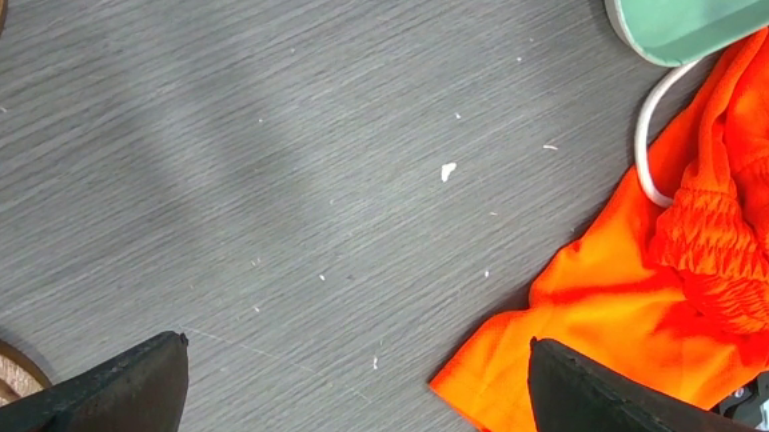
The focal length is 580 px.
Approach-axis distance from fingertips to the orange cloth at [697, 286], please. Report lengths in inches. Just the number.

5.1

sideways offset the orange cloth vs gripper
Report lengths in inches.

right 7.8

